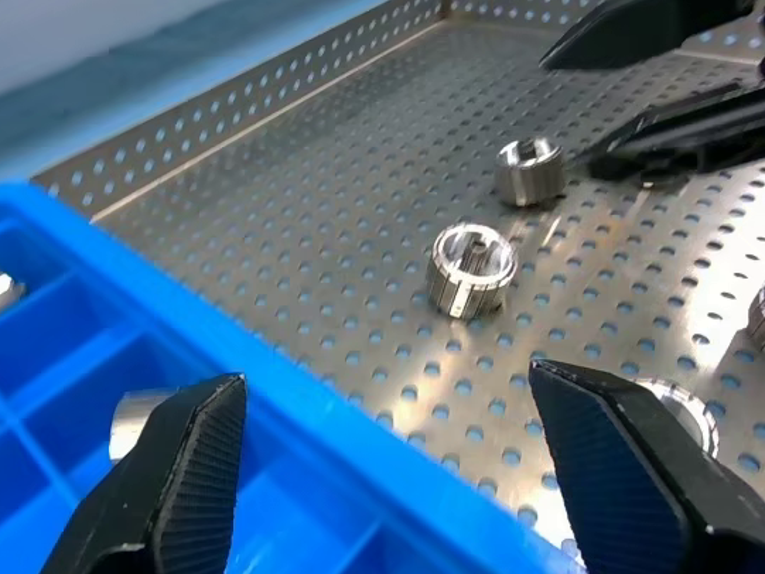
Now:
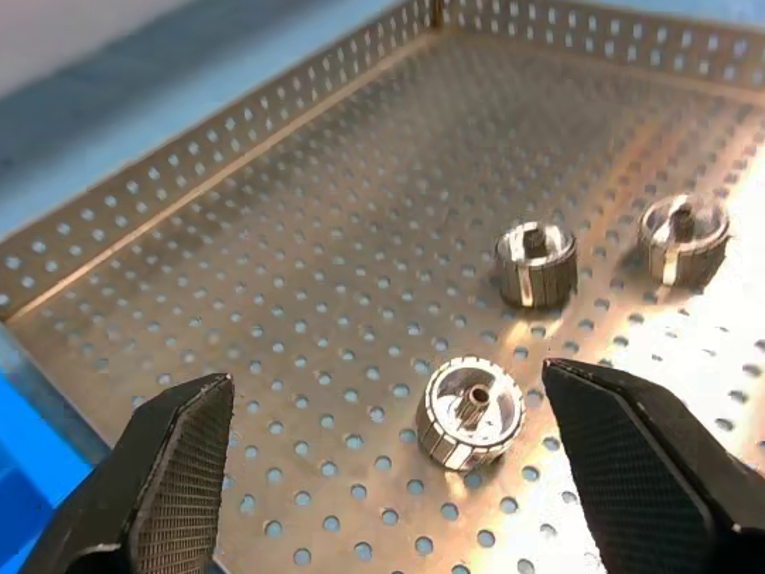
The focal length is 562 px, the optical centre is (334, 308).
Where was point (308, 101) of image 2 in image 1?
[331, 69]
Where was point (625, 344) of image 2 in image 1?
[607, 231]
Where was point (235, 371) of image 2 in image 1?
[268, 260]
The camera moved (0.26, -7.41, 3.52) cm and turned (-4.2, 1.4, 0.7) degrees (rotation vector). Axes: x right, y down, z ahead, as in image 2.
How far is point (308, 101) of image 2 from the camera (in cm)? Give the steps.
In image 1: (331, 69)
Lens distortion: small
With the camera's turn undone = (331, 69) rotated by (4.2, -1.4, -0.7) degrees = (314, 19)
Shift in y = 19 - 101 = -82 px
Pixels from centre = 19 - 308 = -289 px
Depth = (focal length * move down - pixels from centre * move ahead) / shift = (562 * (-7.41) - (-289) * 3.52) / (-82) = (-4164.42 - (-1017.28)) / (-82) = -3147.14 / (-82) = 38.4 cm
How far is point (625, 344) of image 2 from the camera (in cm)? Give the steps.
In image 1: (607, 231)
Lens distortion: small
With the camera's turn undone = (607, 231) rotated by (4.2, -1.4, -0.7) degrees = (592, 186)
Shift in y = 186 - 344 = -158 px
Pixels from centre = 186 - 308 = -122 px
Depth = (focal length * move down - pixels from centre * move ahead) / shift = (562 * (-7.41) - (-122) * 3.52) / (-158) = (-4164.42 - (-429.44)) / (-158) = -3734.98 / (-158) = 23.6 cm
